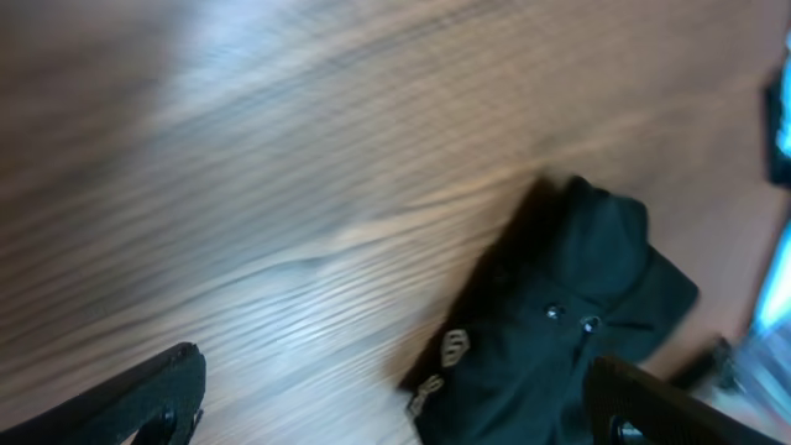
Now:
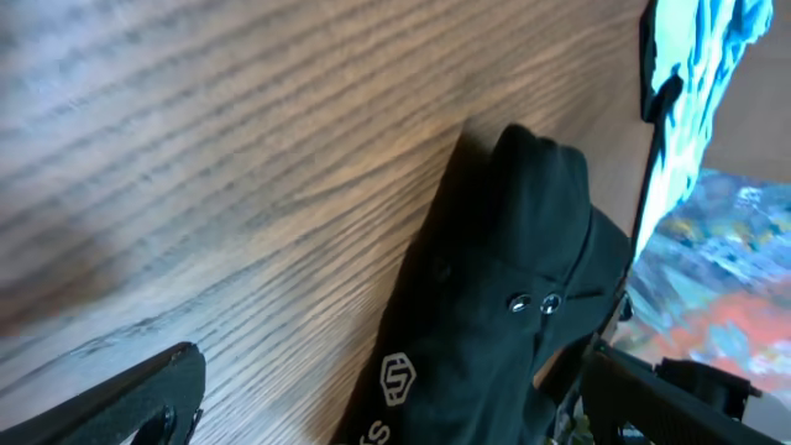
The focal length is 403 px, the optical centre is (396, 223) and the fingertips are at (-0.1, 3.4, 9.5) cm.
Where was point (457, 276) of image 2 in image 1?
[512, 282]
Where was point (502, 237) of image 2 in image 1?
[550, 260]
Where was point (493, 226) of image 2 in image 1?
[544, 250]
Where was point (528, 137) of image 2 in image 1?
[586, 187]
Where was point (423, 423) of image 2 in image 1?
[466, 382]
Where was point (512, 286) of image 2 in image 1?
[551, 296]
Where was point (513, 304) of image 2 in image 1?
[549, 311]
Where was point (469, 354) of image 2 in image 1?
[508, 339]
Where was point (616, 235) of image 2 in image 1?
[678, 284]
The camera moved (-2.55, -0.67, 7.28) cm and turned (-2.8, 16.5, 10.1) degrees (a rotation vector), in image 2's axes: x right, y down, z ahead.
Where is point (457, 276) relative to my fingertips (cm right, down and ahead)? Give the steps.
Same point in image 1: (512, 282)
Lens distortion: small
Without the rotation = (512, 282) rotated by (2.8, -16.5, -10.1) degrees = (400, 250)
Parallax in x = 400 - 457 = -57 px
Pixels from centre = 400 - 396 = 4 px
Depth = (focal length * move right - pixels from centre * move ahead) / parallax = (403 * (-2.55) - 4 * 7.28) / (-57) = (-1027.65 - 29.12) / (-57) = -1056.77 / (-57) = 18.5 cm
Right of the camera = (x - centre x) * depth / focal length = (457 - 396) * 18.5 / 403 = 2.8 cm
Down from the camera = (y - centre y) * depth / focal length = (276 - 223) * 18.5 / 403 = 2.4 cm
Offset = (right, down, depth) - fingertips = (2.8, 2.4, 18.5) - (-0.1, 3.4, 9.5) = (2.9, -1.0, 9.0) cm
If I closed now, would that point be between the fingertips? no
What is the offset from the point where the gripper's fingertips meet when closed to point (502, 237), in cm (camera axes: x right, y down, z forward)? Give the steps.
Same point in image 1: (550, 260)
Lens distortion: small
Without the rotation = (550, 260) rotated by (2.8, -16.5, -10.1) degrees = (430, 223)
Parallax in x = 430 - 502 = -72 px
Pixels from centre = 430 - 396 = 34 px
Depth = (focal length * move right - pixels from centre * move ahead) / parallax = (403 * (-2.55) - 34 * 7.28) / (-72) = (-1027.65 - 247.52) / (-72) = -1275.17 / (-72) = 17.7 cm
Right of the camera = (x - centre x) * depth / focal length = (502 - 396) * 17.7 / 403 = 4.7 cm
Down from the camera = (y - centre y) * depth / focal length = (237 - 223) * 17.7 / 403 = 0.6 cm
Offset = (right, down, depth) - fingertips = (4.7, 0.6, 17.7) - (-0.1, 3.4, 9.5) = (4.8, -2.8, 8.2) cm
If I closed now, would that point be between the fingertips? no
